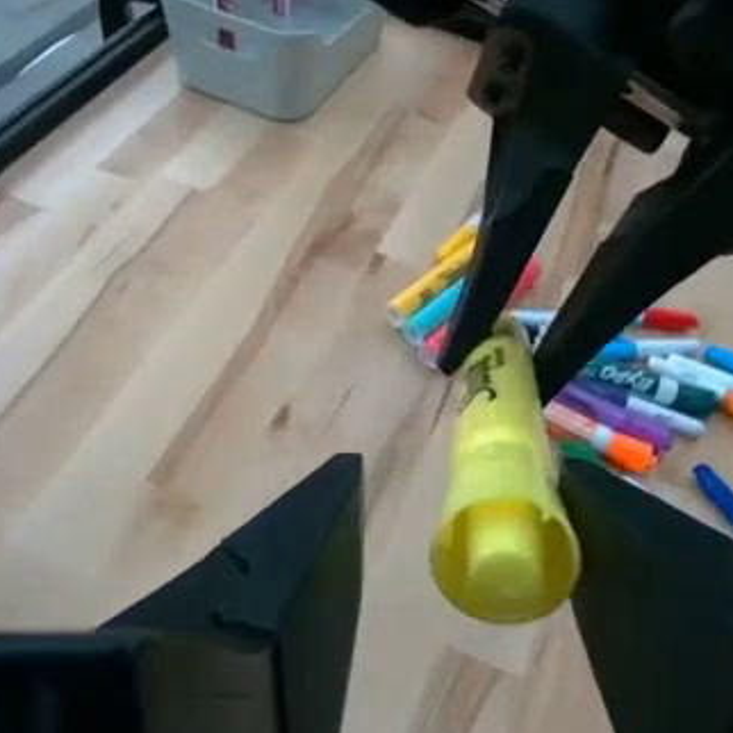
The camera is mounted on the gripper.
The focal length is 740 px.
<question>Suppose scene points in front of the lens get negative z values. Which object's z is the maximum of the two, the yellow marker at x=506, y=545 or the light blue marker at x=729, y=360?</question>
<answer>the yellow marker</answer>
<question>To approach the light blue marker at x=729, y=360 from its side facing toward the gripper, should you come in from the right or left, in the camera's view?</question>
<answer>left</answer>
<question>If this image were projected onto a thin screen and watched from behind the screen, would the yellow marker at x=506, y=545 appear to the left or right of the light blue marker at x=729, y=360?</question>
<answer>right</answer>
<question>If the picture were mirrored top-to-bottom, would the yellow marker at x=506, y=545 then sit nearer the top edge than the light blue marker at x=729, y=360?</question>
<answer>yes</answer>
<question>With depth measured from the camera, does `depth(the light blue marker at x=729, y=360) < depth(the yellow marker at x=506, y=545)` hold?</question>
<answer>no</answer>
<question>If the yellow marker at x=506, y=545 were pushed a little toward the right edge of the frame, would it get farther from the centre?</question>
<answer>yes</answer>
